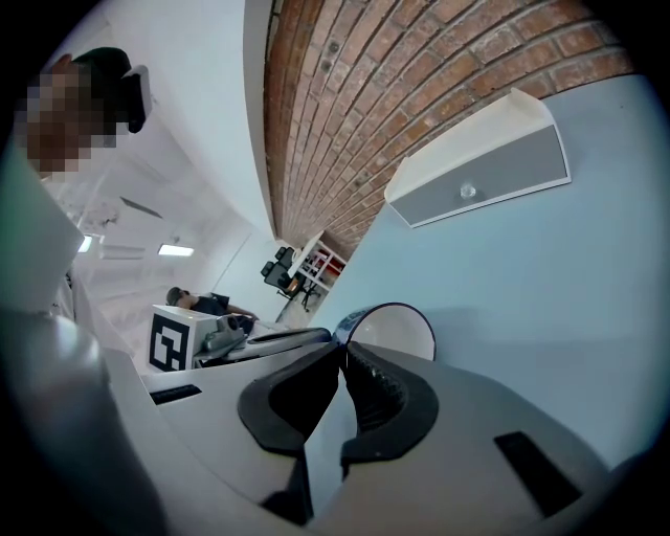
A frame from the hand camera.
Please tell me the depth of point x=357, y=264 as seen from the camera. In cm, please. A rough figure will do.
Close to 39cm.
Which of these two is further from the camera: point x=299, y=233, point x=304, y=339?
My answer is point x=299, y=233.
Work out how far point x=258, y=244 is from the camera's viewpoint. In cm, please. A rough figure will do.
I'd estimate 374cm.
